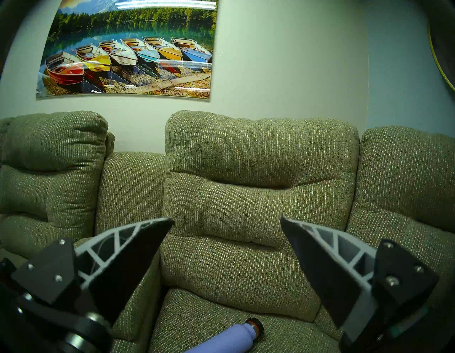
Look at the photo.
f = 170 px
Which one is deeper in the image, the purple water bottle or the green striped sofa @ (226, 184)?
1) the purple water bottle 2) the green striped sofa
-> 2
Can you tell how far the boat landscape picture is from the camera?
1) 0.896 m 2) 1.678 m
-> 1
